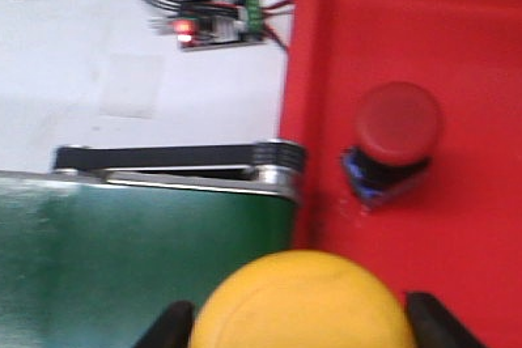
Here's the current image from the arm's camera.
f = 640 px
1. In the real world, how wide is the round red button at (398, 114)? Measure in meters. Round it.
0.04 m, roughly.
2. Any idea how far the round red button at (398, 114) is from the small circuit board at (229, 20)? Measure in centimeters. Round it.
Roughly 15 cm.
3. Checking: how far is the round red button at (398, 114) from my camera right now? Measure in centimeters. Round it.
27 cm or so.
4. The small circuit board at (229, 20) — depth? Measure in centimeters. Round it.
Somewhere near 38 cm.
